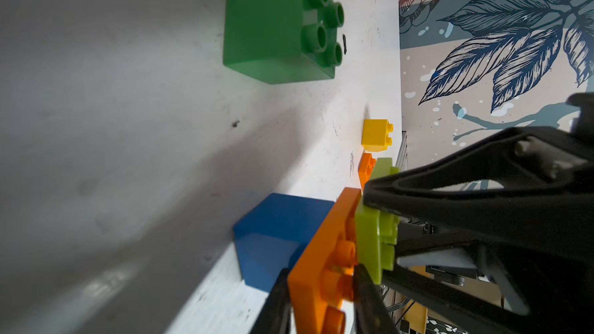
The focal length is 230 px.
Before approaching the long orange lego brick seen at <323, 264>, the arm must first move 0.0in to the right and 0.8in up.
